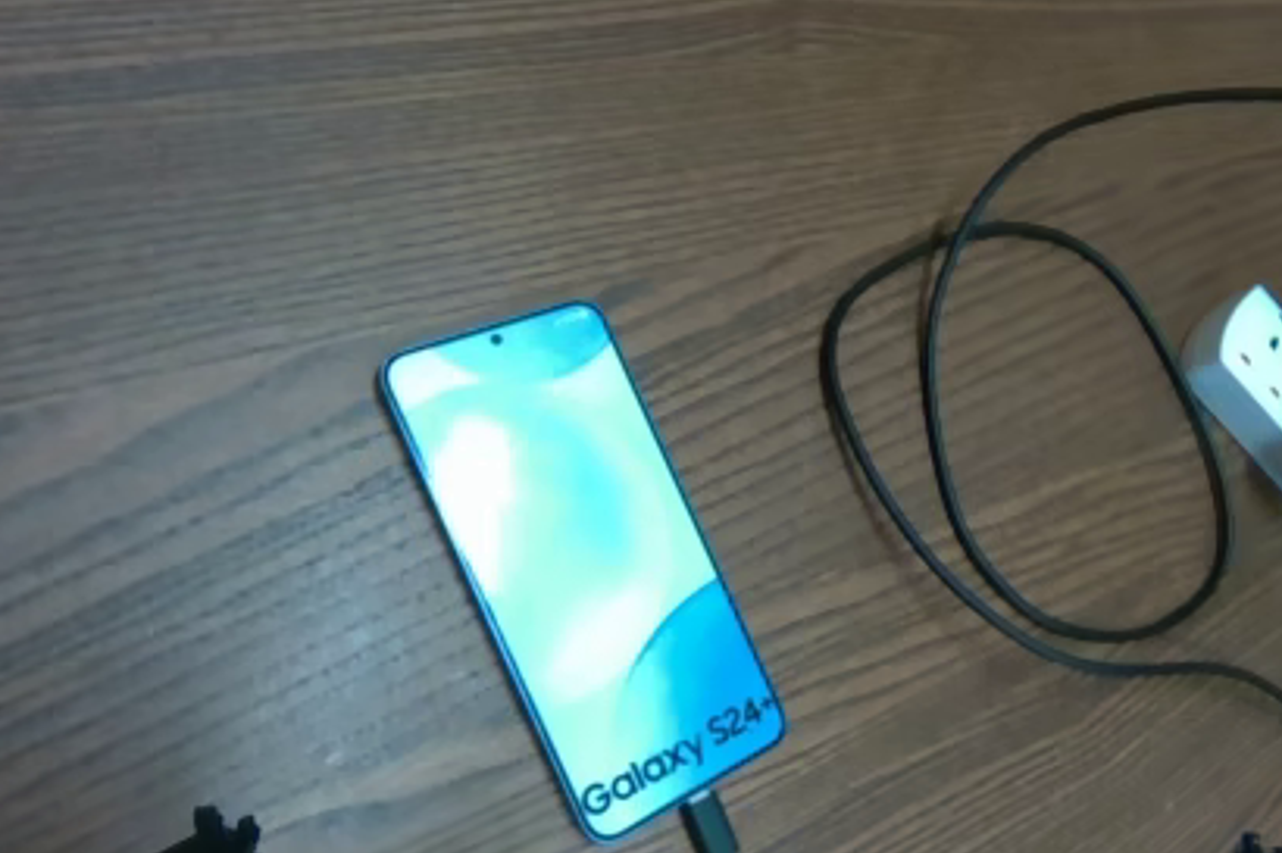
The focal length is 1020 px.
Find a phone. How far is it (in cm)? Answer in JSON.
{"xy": [548, 479], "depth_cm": 31.1}
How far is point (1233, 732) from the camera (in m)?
0.443
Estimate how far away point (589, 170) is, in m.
0.350
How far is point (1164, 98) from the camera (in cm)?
51.3
